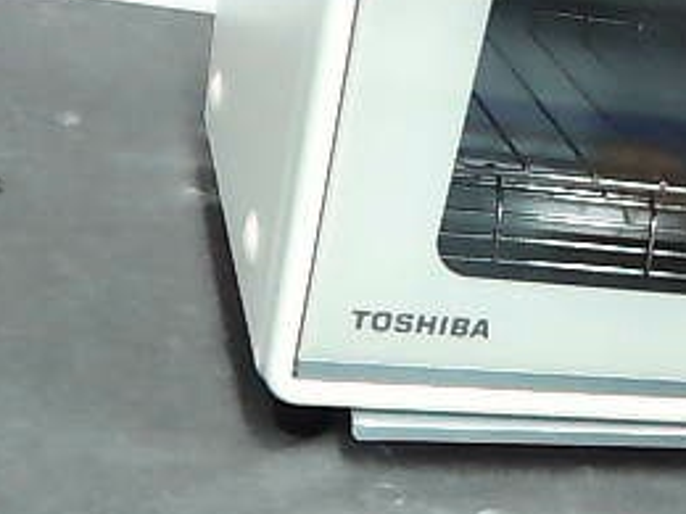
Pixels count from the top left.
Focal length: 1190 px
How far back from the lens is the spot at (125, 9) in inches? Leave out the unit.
28.5
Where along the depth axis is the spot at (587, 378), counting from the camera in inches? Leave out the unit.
14.0
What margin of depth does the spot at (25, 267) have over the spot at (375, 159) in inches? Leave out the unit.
5.0
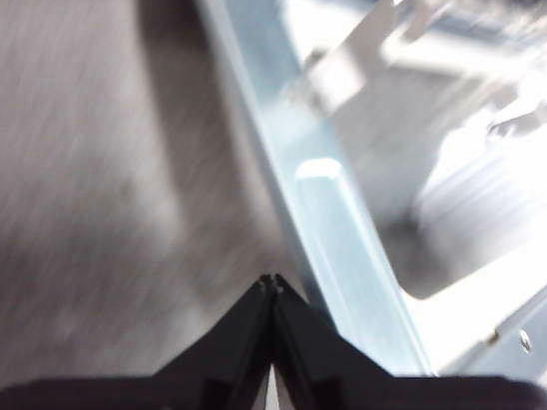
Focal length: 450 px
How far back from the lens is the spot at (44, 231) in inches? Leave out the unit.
5.4
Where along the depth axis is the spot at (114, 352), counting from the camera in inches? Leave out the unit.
5.6
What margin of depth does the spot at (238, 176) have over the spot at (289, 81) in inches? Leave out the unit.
1.1
